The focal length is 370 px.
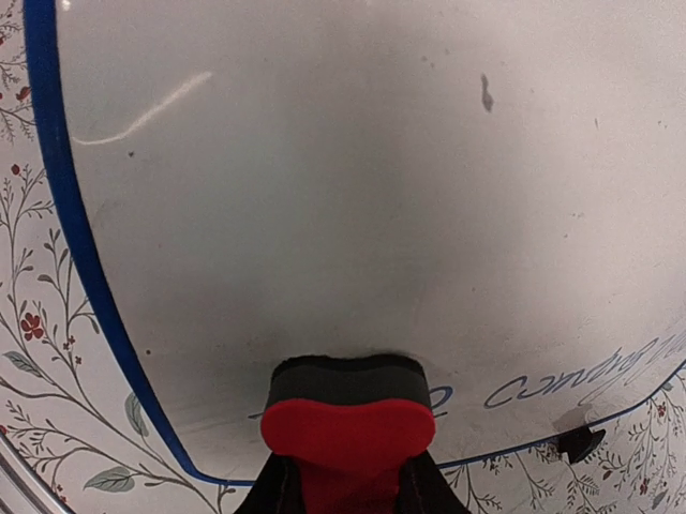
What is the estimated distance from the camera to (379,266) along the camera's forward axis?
2.70 inches

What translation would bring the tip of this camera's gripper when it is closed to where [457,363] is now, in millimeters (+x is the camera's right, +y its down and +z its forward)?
(30, -22, 3)

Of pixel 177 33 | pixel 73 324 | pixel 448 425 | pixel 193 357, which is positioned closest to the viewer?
pixel 177 33

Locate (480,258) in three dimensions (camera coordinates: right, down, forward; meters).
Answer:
(0.028, 0.001, 0.072)

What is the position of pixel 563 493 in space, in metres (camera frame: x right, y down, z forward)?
(0.158, 0.172, 0.193)

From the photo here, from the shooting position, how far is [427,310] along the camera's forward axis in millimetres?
80

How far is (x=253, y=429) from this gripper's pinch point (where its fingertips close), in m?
0.033

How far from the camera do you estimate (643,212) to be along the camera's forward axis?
0.239 ft

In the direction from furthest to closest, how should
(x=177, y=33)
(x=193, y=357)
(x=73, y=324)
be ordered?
(x=73, y=324) > (x=193, y=357) > (x=177, y=33)

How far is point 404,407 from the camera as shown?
0.225ft

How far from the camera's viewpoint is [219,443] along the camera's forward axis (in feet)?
0.365

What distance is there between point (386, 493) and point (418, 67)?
91 mm

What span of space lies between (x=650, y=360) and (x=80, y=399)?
0.979 feet

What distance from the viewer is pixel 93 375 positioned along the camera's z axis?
150 millimetres

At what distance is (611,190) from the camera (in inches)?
2.61

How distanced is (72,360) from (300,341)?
0.153 meters

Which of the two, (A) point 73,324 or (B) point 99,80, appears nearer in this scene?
(B) point 99,80

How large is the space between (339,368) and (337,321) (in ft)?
0.041

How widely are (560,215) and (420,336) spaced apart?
43 millimetres

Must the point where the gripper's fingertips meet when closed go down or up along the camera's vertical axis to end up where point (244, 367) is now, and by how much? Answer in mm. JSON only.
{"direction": "up", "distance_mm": 25}

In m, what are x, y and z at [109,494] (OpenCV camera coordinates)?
(-0.125, 0.128, 0.138)

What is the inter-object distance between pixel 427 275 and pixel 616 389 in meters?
0.169

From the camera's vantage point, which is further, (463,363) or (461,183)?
(463,363)

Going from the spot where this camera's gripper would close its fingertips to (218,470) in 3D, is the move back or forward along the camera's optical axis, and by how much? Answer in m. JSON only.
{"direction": "forward", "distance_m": 0.036}

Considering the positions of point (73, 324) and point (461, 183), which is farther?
point (73, 324)

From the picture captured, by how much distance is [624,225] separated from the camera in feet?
0.245

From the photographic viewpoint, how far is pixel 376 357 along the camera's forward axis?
0.086 metres
